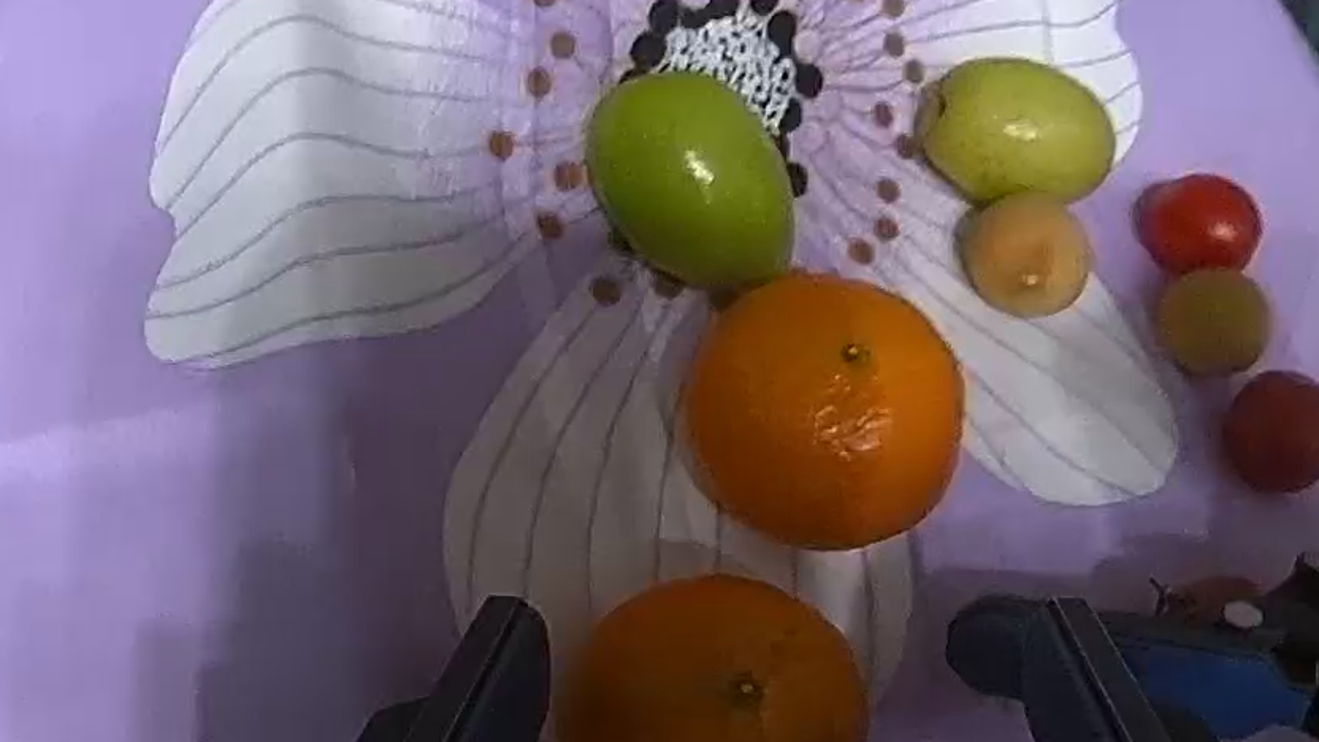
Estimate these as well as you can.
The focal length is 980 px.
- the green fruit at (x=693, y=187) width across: 0.034 m
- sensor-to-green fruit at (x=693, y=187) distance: 0.168 m
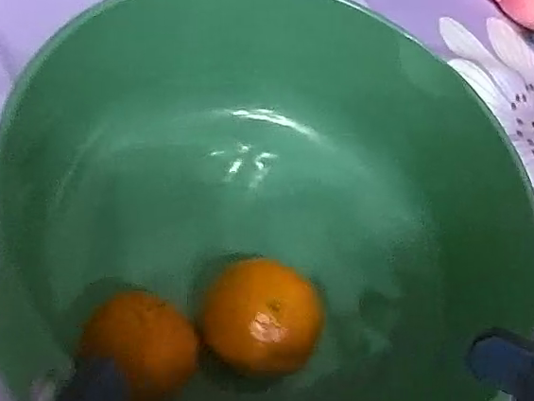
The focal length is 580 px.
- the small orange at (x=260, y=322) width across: 0.044 m
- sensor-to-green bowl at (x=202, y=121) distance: 0.270 m
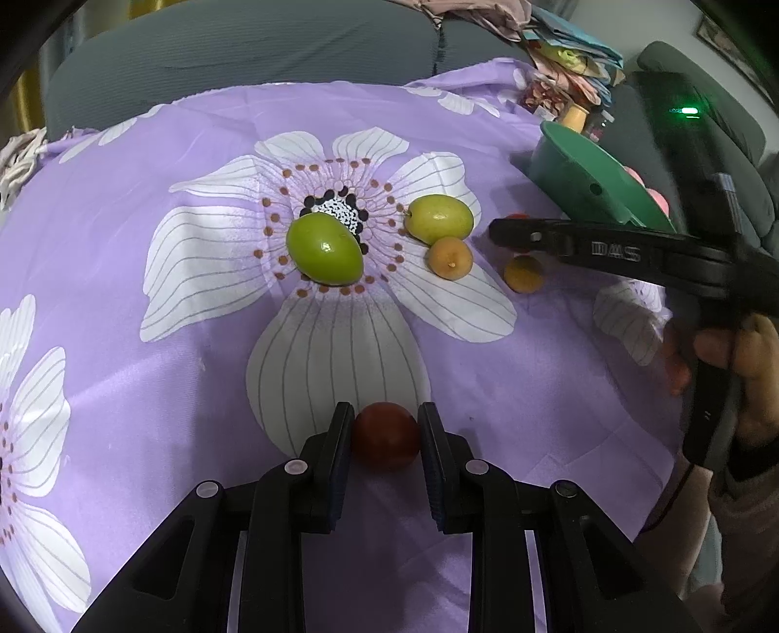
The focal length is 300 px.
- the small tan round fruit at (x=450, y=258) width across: 0.026 m
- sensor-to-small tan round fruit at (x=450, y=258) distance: 0.166 m
